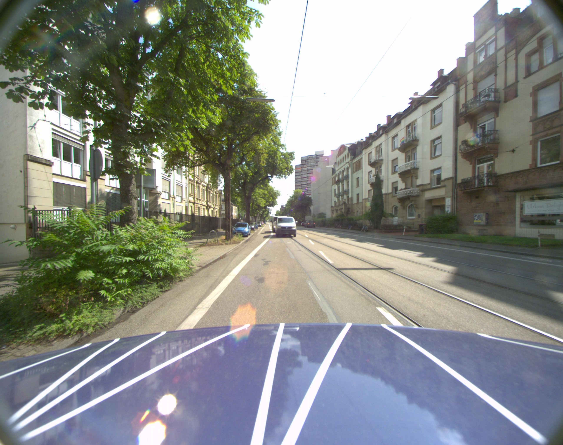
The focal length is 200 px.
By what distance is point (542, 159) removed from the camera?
49.3ft

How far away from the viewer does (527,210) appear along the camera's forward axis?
574 inches

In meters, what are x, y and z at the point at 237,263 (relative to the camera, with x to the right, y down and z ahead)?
(-1.86, 1.57, 8.09)

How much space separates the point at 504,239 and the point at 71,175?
98.4ft

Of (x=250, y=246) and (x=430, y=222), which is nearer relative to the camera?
(x=250, y=246)

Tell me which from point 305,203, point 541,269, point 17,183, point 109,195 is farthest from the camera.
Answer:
point 305,203

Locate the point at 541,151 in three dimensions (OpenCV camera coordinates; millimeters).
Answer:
(19771, -5588, 15079)

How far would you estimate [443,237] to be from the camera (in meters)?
16.3

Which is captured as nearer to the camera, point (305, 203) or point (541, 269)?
point (541, 269)

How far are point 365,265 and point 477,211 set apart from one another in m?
18.7

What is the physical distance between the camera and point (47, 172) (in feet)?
37.7

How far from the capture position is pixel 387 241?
54.2 ft

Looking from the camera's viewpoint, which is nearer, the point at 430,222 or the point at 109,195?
the point at 109,195

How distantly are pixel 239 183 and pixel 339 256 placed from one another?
57.2 ft

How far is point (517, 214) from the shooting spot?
49.7ft

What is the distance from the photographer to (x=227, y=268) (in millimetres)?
7135

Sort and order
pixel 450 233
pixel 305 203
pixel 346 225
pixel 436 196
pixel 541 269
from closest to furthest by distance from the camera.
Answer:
pixel 541 269 < pixel 450 233 < pixel 436 196 < pixel 346 225 < pixel 305 203

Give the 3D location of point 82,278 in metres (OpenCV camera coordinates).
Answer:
(-3.34, 0.89, 3.30)

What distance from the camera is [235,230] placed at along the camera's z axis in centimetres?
1660

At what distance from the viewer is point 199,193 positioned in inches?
1447

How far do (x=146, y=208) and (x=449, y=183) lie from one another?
107 feet

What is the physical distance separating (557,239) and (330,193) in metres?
54.0

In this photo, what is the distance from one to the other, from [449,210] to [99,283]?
88.5ft
